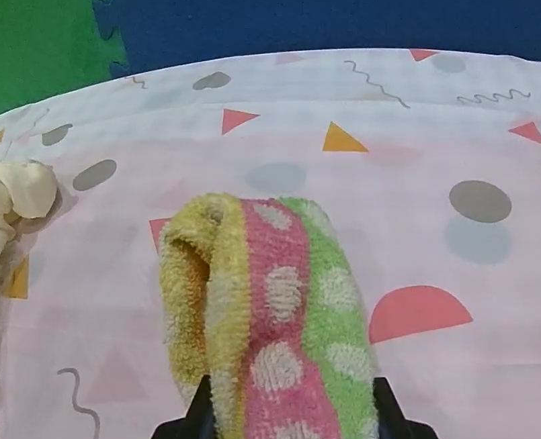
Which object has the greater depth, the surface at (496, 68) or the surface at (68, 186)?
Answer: the surface at (496, 68)
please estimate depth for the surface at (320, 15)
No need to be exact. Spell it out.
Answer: thirty-three centimetres
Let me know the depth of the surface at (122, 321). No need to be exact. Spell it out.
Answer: sixteen centimetres
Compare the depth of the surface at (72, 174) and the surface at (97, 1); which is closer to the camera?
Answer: the surface at (72, 174)
